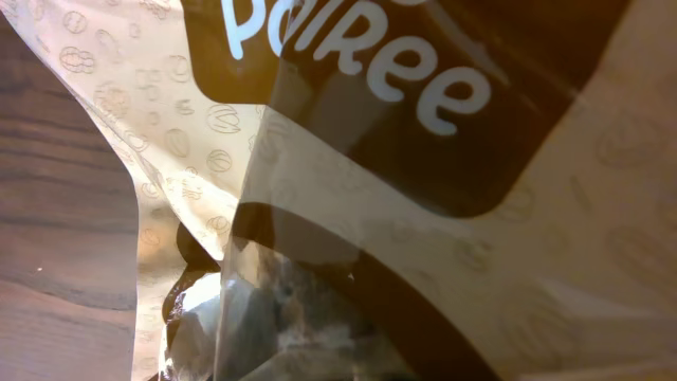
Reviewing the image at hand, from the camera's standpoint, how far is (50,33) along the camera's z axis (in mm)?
88

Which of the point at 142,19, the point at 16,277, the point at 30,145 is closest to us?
the point at 142,19

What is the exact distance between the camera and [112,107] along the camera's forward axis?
9.4cm

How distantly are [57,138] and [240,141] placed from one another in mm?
58

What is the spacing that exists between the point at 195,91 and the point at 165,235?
0.168 ft

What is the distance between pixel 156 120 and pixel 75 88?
0.075ft

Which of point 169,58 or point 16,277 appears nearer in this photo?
point 169,58

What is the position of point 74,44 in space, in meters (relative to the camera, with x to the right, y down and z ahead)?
(-0.068, -0.038, 0.089)

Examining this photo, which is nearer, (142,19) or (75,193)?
(142,19)

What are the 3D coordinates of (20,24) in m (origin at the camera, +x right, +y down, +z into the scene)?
(-0.082, -0.043, 0.089)

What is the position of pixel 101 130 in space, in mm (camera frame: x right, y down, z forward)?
(-68, -17, 99)

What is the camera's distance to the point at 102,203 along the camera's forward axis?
11.2 cm

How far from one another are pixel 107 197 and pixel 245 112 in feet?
0.19

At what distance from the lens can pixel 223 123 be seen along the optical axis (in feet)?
0.31

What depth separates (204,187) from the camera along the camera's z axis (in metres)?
0.10

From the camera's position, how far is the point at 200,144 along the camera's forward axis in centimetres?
9.7

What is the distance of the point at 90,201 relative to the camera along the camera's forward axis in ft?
0.37

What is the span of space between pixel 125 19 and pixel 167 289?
0.09 metres

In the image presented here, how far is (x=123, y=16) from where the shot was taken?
0.09m

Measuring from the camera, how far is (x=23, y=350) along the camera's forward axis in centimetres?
16.1

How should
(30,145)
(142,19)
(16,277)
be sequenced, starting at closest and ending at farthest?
(142,19)
(30,145)
(16,277)
